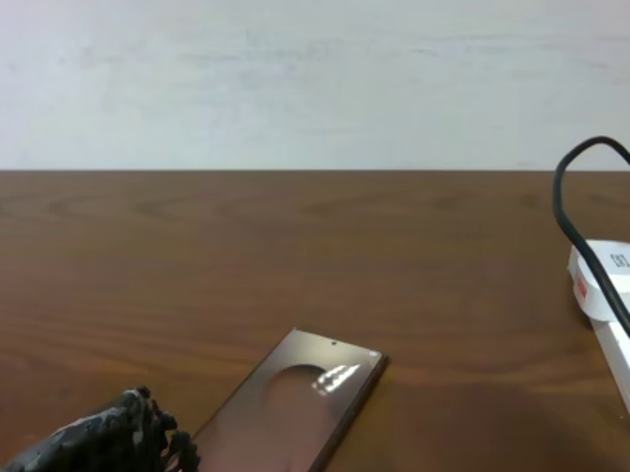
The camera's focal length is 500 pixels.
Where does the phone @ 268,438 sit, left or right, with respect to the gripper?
left
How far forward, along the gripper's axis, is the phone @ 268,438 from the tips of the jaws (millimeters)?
134
